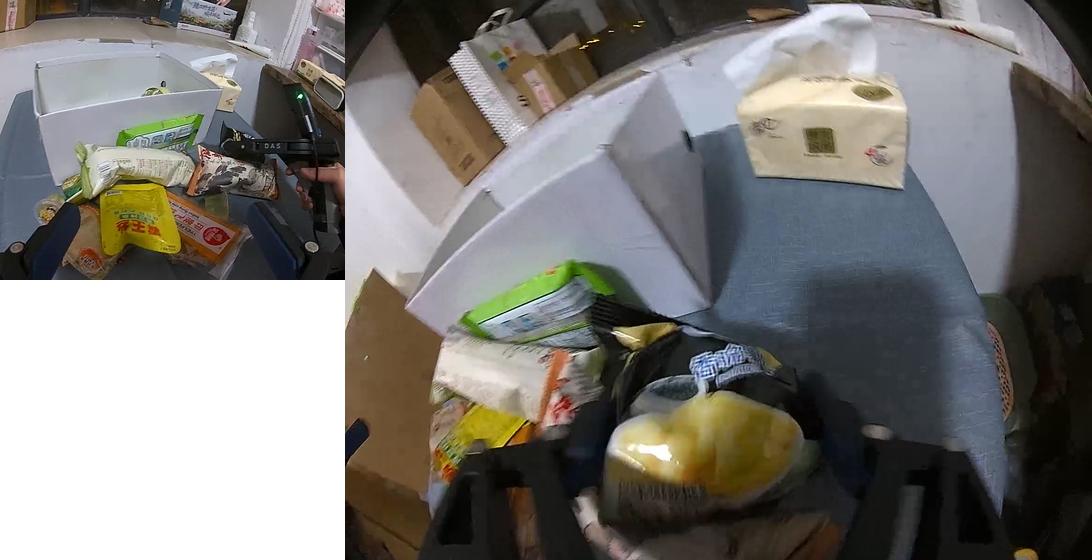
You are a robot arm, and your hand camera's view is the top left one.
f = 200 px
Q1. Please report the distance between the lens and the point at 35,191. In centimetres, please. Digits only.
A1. 23.6

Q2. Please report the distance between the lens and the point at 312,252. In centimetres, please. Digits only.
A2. 5.9

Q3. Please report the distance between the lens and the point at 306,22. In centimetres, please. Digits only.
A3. 63.2

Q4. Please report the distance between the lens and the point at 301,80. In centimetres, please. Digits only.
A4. 66.8

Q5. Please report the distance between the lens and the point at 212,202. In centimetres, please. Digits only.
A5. 26.9

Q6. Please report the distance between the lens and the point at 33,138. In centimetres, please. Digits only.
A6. 31.3

